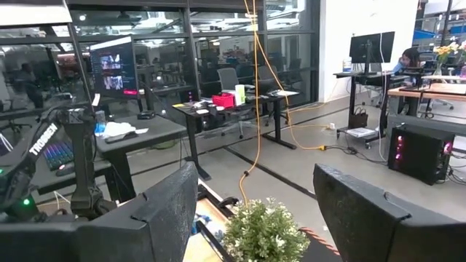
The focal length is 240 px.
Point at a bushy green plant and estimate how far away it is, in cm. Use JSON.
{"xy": [263, 239], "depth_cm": 45.3}
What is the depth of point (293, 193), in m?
2.414
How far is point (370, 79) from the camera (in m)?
3.066
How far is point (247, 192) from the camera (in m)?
2.496
